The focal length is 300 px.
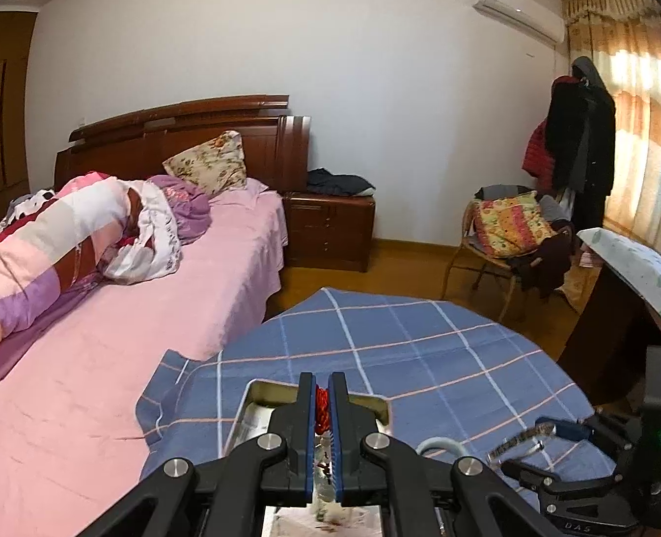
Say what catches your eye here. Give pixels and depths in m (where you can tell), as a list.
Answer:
- silver bangle [512, 444]
- pink bed [95, 383]: 0.439 m
- open pink tin box [266, 388]: 0.300 m
- red cord [323, 407]

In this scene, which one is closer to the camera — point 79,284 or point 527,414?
point 527,414

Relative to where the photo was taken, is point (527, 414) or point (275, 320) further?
point (275, 320)

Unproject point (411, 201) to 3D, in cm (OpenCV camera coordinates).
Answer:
(59.4, -50.6, 215.1)

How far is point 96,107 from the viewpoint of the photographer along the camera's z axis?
157.2 centimetres

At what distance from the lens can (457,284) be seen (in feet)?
6.115

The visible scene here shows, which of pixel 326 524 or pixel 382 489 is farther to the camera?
pixel 326 524

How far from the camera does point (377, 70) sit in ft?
5.645

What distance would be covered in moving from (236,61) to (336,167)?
1034mm

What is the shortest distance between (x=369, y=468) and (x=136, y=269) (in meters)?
0.934

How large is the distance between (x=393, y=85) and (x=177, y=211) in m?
1.615

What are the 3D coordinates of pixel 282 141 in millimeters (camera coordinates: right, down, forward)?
(-277, -768, 1697)

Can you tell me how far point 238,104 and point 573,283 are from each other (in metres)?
2.675

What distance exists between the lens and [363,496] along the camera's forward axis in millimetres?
58

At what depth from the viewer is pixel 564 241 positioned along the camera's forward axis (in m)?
1.143

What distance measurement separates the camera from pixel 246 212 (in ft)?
4.660

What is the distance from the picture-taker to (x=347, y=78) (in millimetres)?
1737

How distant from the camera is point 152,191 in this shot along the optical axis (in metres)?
1.003
